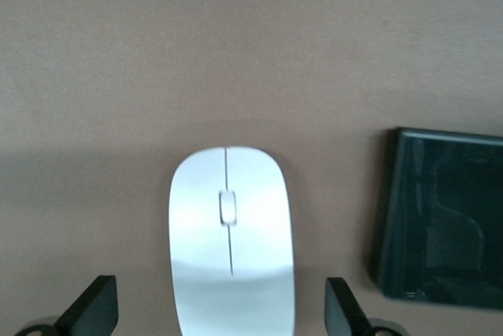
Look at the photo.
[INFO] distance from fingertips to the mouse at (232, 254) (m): 0.026
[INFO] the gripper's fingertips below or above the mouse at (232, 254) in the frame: below
